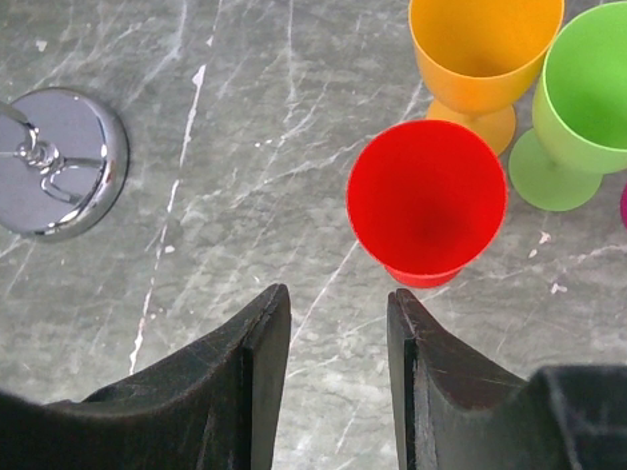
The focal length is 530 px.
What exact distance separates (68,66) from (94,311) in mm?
245

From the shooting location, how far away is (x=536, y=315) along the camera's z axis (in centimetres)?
39.8

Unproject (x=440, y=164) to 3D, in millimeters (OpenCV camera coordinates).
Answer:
(77, -42, 312)

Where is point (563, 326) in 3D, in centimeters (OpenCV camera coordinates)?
(19.5, 7.1, 39.2)

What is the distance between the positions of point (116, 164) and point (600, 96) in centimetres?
40.0

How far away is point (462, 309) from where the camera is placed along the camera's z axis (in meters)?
0.412

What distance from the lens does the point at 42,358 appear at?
0.489 meters

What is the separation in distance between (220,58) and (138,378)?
0.458 metres

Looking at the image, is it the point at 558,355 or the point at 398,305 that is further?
the point at 558,355

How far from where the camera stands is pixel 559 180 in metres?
0.407

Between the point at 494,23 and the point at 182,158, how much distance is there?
29.3 centimetres

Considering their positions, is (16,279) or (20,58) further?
(20,58)

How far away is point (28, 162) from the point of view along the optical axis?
19.12 inches

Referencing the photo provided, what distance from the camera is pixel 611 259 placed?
39.2 centimetres

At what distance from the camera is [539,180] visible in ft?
1.350

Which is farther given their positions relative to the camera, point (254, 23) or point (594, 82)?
point (254, 23)

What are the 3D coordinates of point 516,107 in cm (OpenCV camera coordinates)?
(17.1, -10.7, 42.7)

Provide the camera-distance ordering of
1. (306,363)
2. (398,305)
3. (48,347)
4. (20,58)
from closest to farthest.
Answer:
(398,305) → (306,363) → (48,347) → (20,58)

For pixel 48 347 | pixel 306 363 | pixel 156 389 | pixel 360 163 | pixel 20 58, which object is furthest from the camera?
pixel 20 58

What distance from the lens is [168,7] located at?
52.2 centimetres

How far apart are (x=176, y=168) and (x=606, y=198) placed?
14.59 inches

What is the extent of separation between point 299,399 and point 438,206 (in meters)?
0.195

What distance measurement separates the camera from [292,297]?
445 millimetres
